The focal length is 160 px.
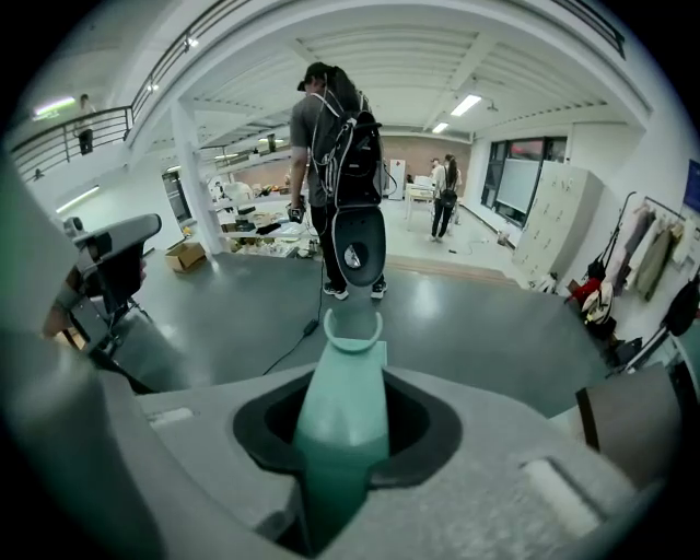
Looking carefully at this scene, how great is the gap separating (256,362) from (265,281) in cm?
90.5

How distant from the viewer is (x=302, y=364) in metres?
0.94

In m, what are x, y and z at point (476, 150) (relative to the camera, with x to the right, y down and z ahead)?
(4.597, -4.867, 4.289)

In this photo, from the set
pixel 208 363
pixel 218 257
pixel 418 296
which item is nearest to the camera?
pixel 208 363

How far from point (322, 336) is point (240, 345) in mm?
612

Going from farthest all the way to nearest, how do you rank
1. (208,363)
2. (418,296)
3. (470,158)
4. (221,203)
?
(470,158) > (221,203) > (418,296) > (208,363)

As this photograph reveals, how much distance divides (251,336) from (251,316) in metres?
0.21

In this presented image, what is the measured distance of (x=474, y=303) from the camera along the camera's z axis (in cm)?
129.0

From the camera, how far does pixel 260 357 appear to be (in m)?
0.97

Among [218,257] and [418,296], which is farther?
[218,257]

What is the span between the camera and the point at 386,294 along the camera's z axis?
56.11 inches

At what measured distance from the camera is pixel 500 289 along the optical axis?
4.694 ft

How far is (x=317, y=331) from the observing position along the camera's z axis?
3.716ft

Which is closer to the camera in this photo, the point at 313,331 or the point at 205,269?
the point at 313,331

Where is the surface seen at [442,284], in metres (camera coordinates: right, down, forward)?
(0.892, 0.028, 1.517)

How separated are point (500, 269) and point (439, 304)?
198.7 cm

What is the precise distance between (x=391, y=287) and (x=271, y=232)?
1536mm

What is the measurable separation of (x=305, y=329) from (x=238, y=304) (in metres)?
0.77

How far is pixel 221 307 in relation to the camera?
1.31 meters

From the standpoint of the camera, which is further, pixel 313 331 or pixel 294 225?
pixel 294 225

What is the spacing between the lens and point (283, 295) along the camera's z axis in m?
1.44

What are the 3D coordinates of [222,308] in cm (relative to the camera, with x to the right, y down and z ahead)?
(-119.7, 25.0, 130.5)

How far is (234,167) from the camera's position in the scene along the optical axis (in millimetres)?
1424
